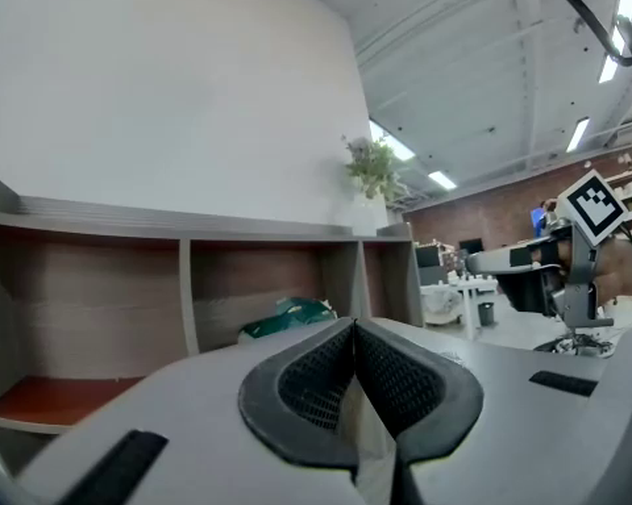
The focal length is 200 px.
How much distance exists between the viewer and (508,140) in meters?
2.19

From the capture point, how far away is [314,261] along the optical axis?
1.640 ft

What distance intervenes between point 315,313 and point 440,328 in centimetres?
307.9

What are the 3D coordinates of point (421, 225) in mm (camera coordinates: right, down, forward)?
(2848, -678, 4832)

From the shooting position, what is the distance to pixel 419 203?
15.760 feet

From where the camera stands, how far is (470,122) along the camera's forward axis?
1.96 meters

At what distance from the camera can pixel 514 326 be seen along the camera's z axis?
1915mm

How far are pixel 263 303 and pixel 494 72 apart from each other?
2.89 m

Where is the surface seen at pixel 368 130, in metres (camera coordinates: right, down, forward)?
(0.221, -0.541, 0.756)

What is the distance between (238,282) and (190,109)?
0.38 metres

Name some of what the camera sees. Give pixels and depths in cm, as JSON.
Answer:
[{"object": "green pack", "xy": [286, 316], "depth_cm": 31.5}]

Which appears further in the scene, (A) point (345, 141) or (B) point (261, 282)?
(A) point (345, 141)

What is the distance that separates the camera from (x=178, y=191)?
1.057 ft

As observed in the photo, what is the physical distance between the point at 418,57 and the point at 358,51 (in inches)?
22.83

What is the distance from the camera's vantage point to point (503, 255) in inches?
6.47

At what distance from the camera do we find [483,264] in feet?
0.60

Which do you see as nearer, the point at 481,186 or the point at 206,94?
the point at 206,94

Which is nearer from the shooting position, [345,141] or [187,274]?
[187,274]
